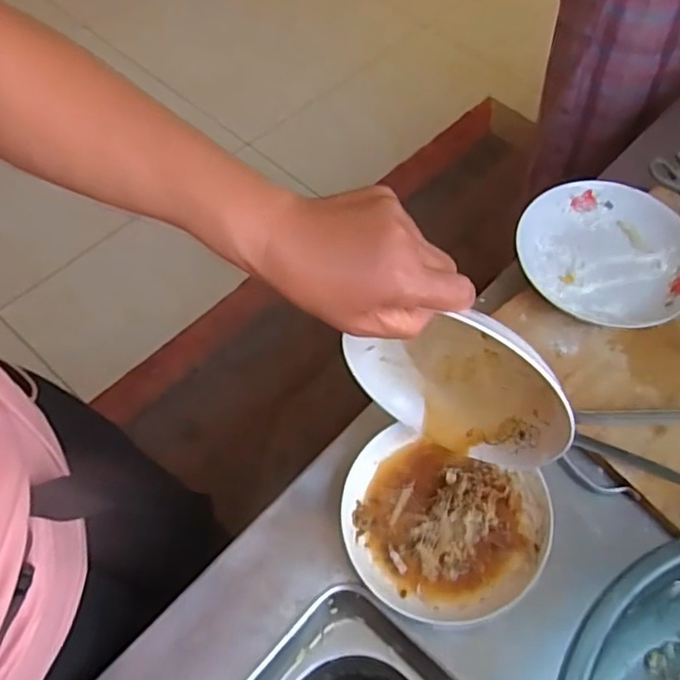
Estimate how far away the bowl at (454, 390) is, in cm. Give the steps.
Edge pixels: (343, 335), (576, 430)
Real span ≈ 18.3 cm
Span in pixels = sqrt((576 - 343)^2 + (430 - 335)^2) = 252 px
Focal length ≈ 630 px
Depth = focal length * real span / span in pixels = 630 * 18.3 / 252 = 45.8 cm
